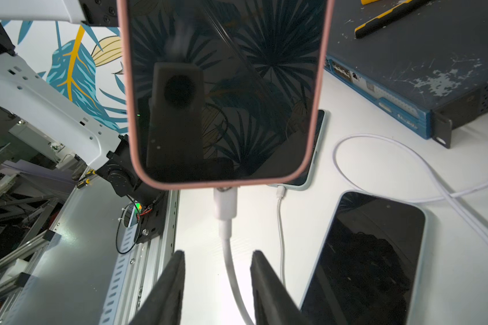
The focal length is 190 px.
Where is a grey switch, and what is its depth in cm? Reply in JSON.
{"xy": [424, 69], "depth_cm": 23.7}
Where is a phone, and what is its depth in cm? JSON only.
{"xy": [223, 77], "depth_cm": 6.8}
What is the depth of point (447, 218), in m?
0.181
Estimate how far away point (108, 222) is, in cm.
51.5
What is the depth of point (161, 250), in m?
0.348
